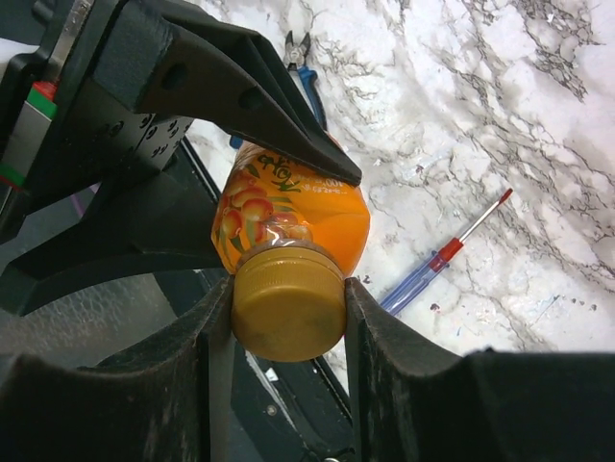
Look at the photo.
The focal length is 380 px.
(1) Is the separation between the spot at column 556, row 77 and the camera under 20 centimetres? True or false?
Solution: False.
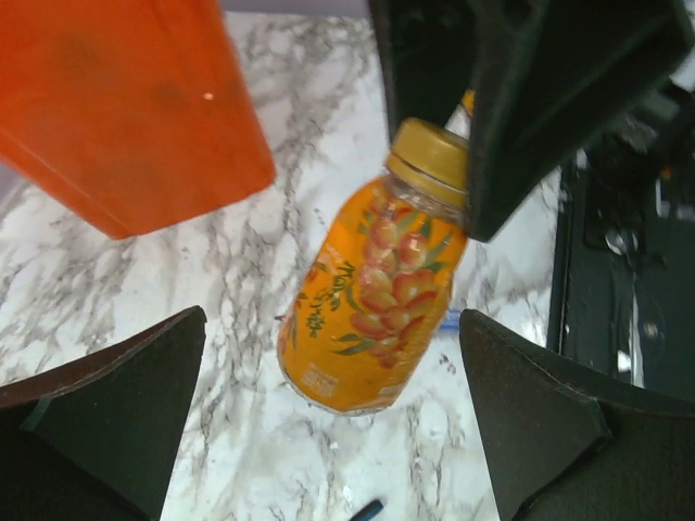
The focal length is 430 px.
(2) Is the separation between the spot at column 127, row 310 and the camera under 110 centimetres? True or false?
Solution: True.
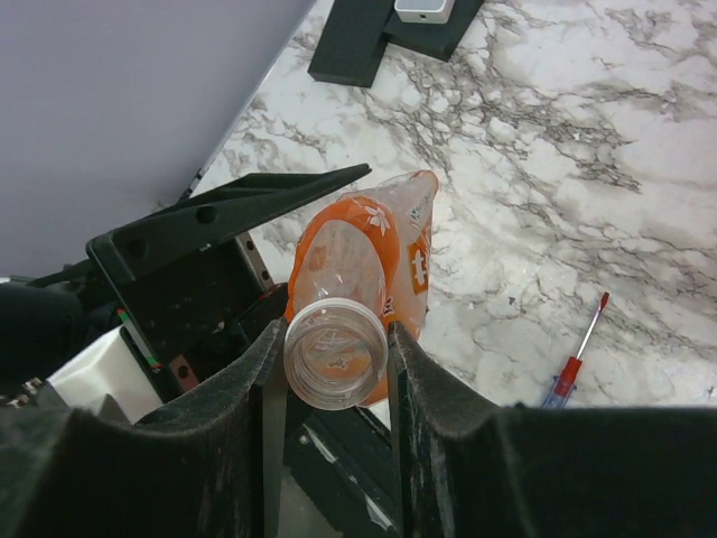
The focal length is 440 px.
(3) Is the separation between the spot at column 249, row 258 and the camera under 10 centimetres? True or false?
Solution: False.
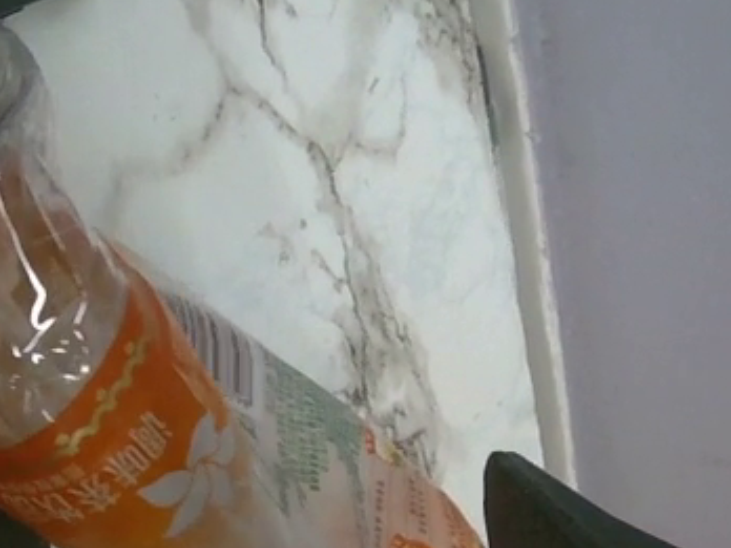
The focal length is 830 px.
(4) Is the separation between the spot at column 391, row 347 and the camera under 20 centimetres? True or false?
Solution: False.
